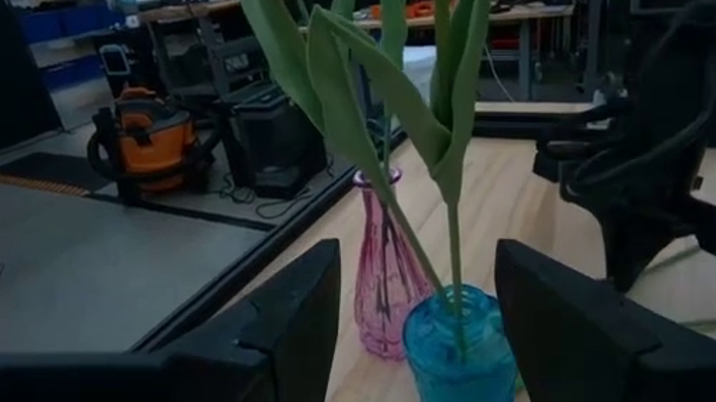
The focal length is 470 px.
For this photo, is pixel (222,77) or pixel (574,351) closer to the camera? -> pixel (574,351)
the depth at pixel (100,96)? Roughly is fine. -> 14 feet
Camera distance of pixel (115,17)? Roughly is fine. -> 12 feet
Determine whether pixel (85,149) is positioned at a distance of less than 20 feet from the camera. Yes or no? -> yes
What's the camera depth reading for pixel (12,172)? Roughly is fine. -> 12 feet
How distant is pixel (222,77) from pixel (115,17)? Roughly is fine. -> 4 feet
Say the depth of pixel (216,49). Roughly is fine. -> 11 feet
